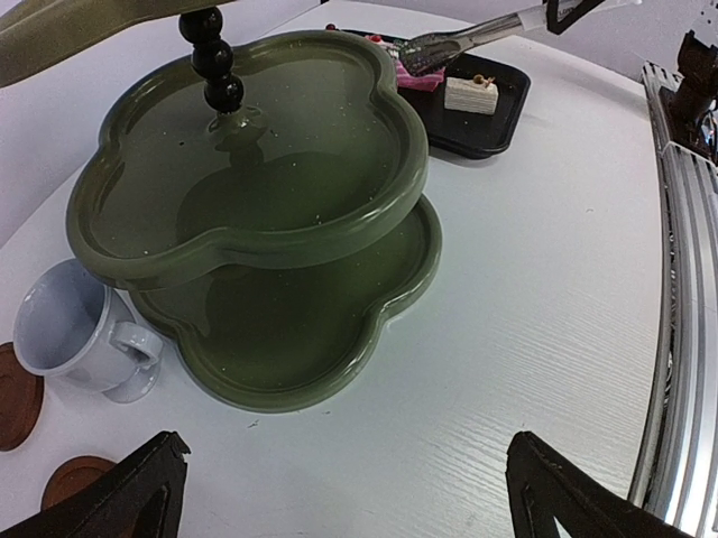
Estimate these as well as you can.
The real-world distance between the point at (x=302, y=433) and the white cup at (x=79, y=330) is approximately 0.190 m.
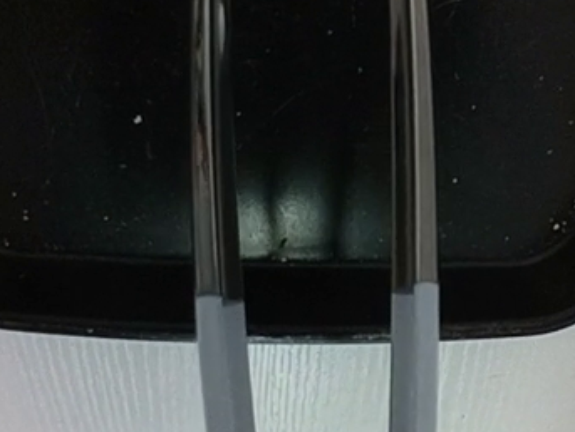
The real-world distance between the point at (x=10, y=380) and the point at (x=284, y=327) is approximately 0.116 m.
